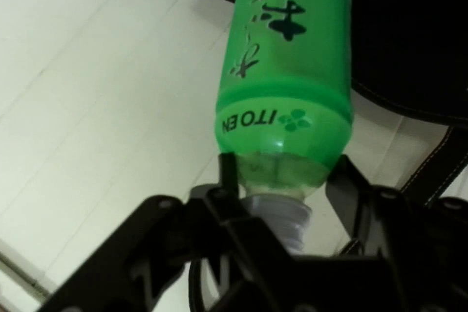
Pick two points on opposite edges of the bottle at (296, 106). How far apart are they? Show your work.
Real size ≈ 6.0 cm
Edges: (216, 106), (351, 106)
Apparent size = 351 - 216 = 135 px
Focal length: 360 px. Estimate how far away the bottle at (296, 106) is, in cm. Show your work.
Depth = focal length * real size / apparent size = 360 * 6.0 / 135 = 16.0 cm
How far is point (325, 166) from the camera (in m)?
0.158
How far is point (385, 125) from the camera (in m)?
0.447
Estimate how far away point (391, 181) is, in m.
0.416
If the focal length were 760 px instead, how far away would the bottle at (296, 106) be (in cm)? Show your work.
Depth = focal length * real size / apparent size = 760 * 6.0 / 135 = 33.8 cm
